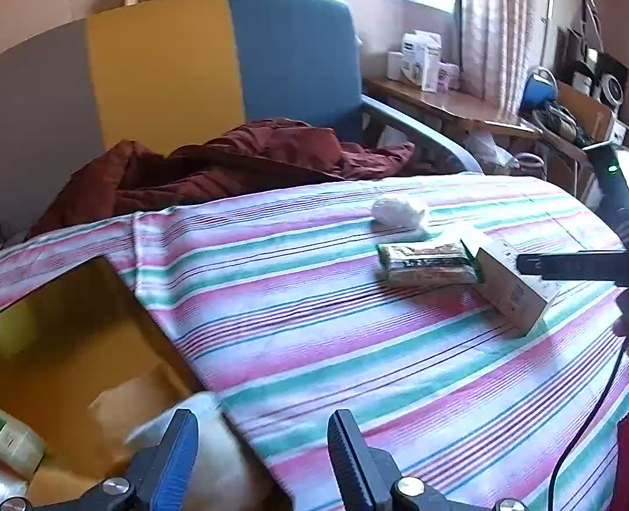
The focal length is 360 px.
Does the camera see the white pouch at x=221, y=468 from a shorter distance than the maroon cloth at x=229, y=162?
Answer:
yes
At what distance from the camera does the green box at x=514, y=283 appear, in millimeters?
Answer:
It's about 330 mm away.
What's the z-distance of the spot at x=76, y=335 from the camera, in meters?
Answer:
About 0.276 m.
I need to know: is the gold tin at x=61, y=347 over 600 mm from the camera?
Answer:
no
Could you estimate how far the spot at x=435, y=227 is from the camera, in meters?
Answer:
Roughly 0.468 m from the viewpoint.
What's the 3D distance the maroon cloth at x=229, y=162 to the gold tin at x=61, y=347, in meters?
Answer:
Best guess: 0.396 m.
